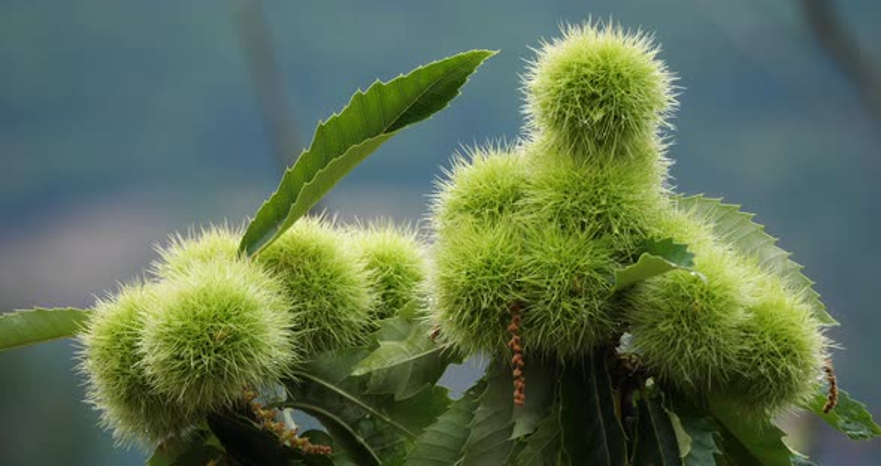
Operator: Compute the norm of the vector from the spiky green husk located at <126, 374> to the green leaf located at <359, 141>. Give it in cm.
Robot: Best guess: 13.2 centimeters.
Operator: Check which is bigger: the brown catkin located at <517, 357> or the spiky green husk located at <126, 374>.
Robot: The spiky green husk wins.
